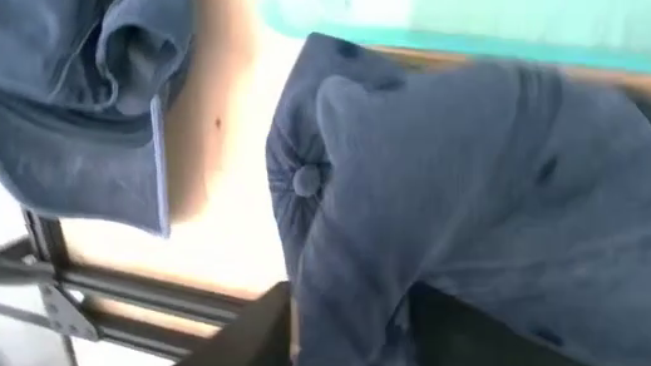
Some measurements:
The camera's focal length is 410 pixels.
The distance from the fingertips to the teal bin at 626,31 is 21.4 cm.
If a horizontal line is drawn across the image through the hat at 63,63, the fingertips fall below it.
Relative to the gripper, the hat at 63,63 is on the left.
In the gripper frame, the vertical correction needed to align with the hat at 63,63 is 6.4 cm up.
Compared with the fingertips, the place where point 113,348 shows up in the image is lower.
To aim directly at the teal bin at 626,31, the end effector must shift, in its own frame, up.
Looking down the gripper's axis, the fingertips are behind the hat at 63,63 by 16.7 cm.
